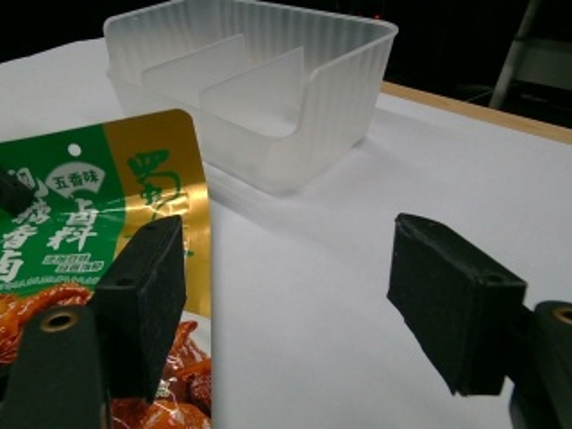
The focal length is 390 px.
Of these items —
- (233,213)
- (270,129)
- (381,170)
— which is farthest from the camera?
(270,129)

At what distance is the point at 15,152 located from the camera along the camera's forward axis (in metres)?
0.241

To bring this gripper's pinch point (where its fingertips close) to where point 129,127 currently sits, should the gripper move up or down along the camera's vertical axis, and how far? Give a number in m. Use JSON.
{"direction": "up", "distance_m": 0.063}

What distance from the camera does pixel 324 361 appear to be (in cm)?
19.2

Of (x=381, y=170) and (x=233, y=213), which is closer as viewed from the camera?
(x=233, y=213)

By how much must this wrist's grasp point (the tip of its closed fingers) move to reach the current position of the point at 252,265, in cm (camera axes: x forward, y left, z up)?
(12.5, 2.0, -2.5)

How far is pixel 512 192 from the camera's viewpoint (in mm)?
299

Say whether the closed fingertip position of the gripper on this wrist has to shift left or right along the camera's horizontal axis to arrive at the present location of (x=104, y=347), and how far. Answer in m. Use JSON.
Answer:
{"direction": "left", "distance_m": 0.030}

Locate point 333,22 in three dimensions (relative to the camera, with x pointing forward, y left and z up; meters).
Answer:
(0.324, -0.039, 0.159)

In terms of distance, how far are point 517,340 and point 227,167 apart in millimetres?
255

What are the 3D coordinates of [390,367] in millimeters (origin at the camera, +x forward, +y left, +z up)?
(191, -50, -73)

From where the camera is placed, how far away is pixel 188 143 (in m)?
0.262

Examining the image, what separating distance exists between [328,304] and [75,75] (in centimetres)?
44.8

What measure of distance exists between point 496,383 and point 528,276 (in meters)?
0.190

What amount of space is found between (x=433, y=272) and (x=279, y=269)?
0.156 m

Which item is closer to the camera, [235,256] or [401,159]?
[235,256]

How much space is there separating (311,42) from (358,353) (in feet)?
0.873

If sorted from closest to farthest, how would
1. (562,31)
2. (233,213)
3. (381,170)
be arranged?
(233,213), (381,170), (562,31)

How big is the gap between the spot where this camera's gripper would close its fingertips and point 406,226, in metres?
0.034

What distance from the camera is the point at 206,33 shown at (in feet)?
1.359

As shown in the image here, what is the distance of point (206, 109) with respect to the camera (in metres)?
0.294

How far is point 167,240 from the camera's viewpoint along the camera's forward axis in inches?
3.29

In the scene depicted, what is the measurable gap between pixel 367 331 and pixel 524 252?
121 millimetres

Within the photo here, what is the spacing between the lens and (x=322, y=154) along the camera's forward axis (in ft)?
0.970

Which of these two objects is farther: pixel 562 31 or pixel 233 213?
pixel 562 31

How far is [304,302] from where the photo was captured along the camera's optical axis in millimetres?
218

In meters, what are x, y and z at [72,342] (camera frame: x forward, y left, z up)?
(0.057, 0.033, -0.020)
